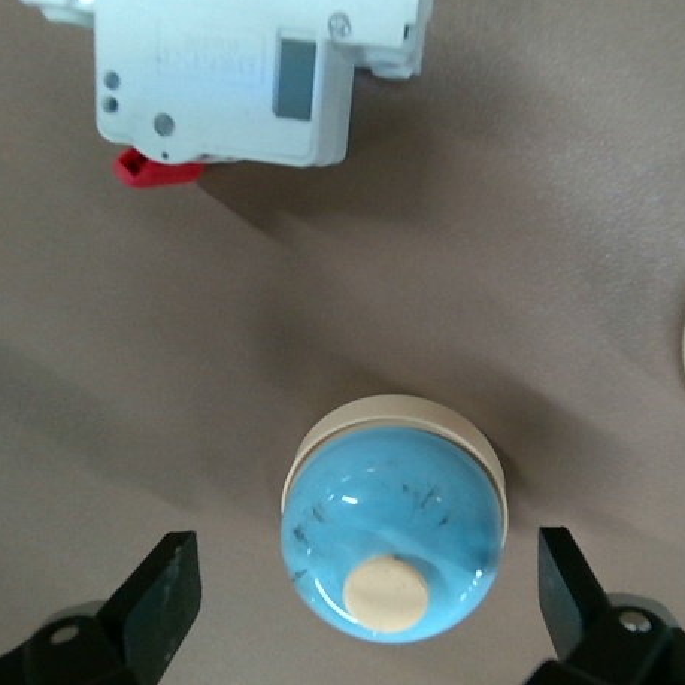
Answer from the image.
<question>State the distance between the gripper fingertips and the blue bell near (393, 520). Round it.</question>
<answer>The blue bell near (393, 520) is 4 centimetres away.</answer>
